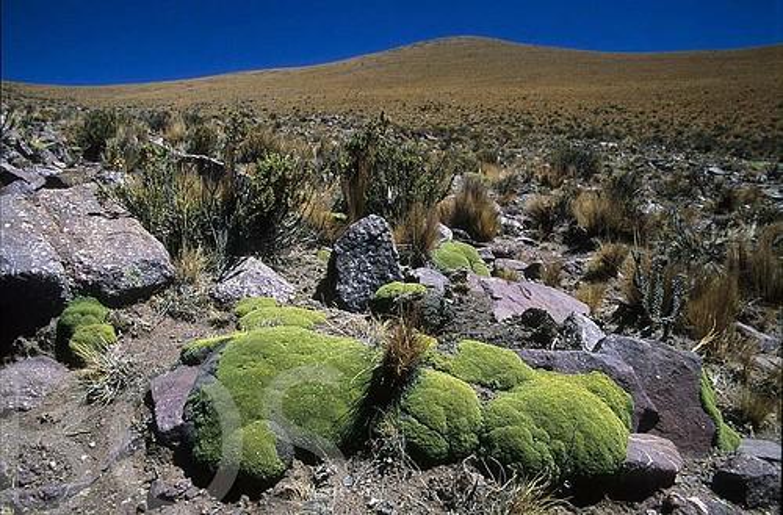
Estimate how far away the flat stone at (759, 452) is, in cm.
288.9
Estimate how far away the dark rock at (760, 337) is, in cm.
418.9
